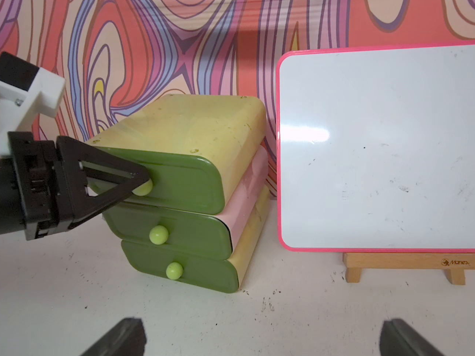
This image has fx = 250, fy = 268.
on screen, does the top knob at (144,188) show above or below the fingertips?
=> above
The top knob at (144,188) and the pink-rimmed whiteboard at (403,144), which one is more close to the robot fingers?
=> top knob
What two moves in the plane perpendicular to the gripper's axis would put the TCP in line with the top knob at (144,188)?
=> left by 14.3 cm; down by 3.6 cm
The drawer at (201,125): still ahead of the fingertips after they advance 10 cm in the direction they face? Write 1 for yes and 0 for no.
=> 1
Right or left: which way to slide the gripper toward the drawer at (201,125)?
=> left
